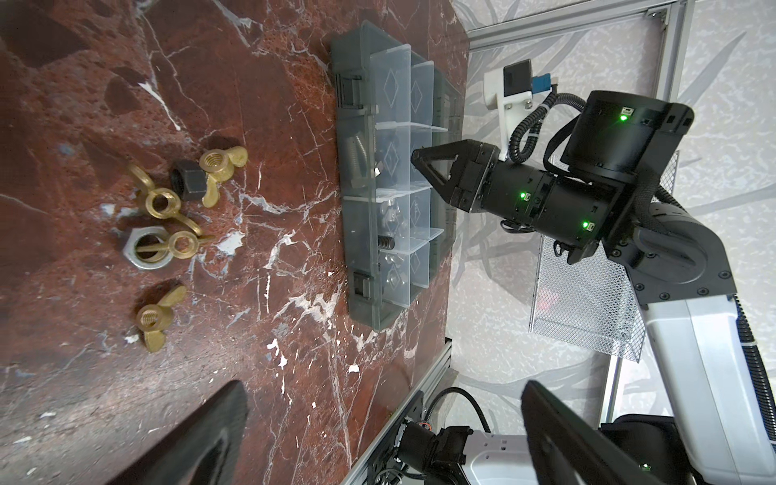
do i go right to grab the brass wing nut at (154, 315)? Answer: no
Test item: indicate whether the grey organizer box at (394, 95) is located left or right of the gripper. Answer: right
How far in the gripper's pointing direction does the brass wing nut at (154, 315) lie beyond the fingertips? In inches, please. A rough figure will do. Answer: approx. 3 in
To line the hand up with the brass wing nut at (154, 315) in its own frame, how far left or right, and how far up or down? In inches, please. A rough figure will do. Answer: left by 6 in, down by 1 in
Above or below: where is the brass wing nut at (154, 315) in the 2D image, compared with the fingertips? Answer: above
